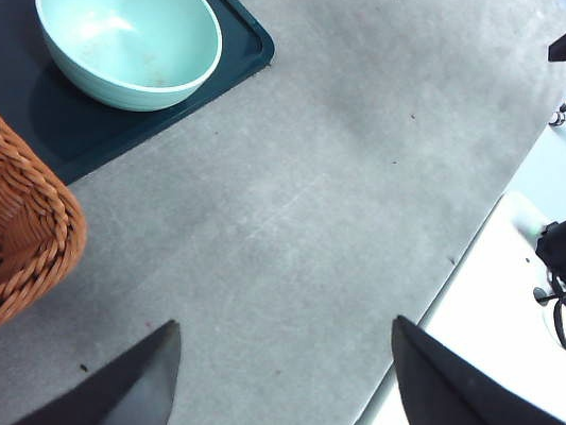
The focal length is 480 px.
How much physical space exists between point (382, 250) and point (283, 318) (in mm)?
119

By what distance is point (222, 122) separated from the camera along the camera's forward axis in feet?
1.306

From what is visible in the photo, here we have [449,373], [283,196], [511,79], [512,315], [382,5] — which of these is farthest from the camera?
[511,79]

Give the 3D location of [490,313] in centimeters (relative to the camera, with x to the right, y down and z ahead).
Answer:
(18.8, 9.2, 43.8)

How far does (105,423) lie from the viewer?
82 mm

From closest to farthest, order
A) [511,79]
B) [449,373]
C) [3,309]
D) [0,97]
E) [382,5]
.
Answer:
[449,373]
[3,309]
[0,97]
[382,5]
[511,79]

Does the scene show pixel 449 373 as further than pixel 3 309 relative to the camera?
No

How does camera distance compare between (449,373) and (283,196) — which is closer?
(449,373)

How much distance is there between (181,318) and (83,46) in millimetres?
213

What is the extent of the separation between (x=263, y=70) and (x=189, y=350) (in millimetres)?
261

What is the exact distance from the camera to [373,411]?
350 mm

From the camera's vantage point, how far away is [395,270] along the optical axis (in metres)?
0.413

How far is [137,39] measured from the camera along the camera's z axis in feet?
1.266

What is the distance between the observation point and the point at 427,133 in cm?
51.3

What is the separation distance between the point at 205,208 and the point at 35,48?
16.6 centimetres

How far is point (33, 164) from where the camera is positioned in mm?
252

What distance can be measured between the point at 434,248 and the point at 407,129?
133 mm

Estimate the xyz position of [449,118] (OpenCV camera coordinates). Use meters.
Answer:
(0.187, -0.106, 0.542)

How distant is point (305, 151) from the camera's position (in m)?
0.424

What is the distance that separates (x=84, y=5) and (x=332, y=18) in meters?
0.266

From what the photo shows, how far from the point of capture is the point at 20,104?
326 millimetres

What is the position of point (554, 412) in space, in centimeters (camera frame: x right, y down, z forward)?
(23.9, 17.6, 42.2)
